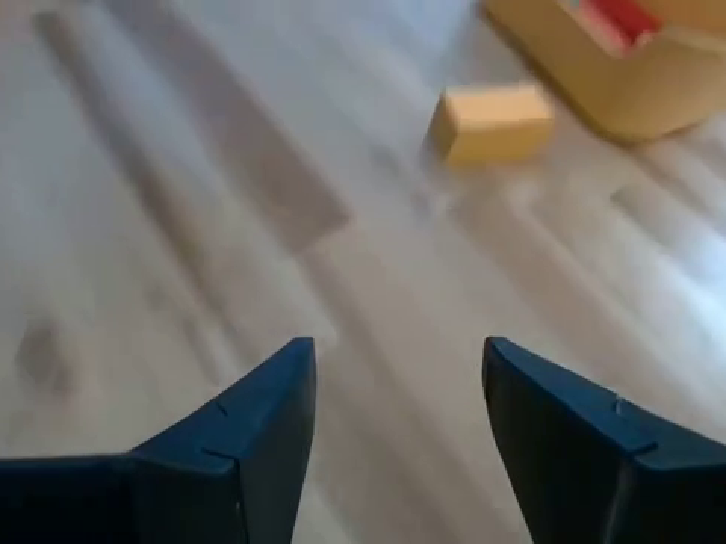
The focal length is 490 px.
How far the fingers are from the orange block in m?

about 0.192 m

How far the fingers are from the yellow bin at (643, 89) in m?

about 0.251 m

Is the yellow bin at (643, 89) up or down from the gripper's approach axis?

up

